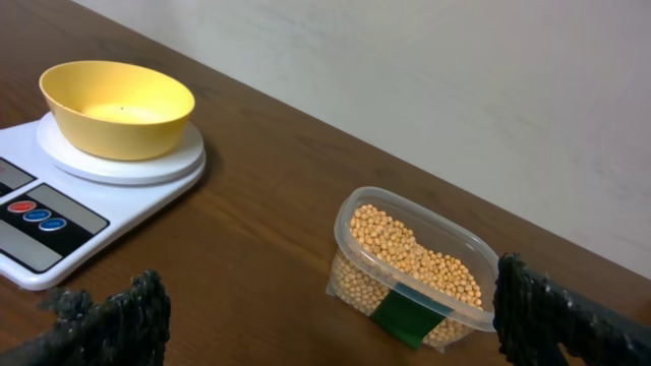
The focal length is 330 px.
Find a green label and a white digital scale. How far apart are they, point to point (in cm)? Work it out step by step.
Green label: at (408, 319), depth: about 26.5 cm
White digital scale: at (77, 197), depth: about 26.1 cm
Gap across the image: about 28.2 cm
Depth gap = 26.5 - 26.1 = 0.4 cm
Total distance = sqrt(gap across the image^2 + depth gap^2) = sqrt(28.2^2 + 0.4^2) = 28.2 cm
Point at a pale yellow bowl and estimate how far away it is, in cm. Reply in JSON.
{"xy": [120, 106], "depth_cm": 33.8}
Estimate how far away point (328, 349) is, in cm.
25.6
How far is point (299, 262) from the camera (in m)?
0.318
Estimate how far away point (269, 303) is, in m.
0.271
